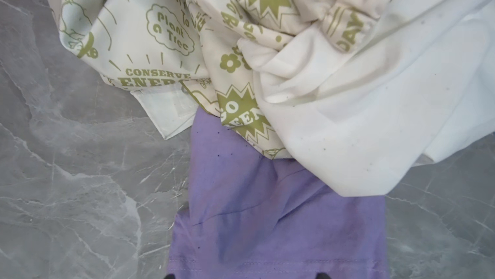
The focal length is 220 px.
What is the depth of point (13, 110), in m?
0.237
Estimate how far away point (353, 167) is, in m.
0.146
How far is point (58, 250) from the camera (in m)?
0.193
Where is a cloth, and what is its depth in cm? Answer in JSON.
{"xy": [265, 228], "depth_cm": 18.4}
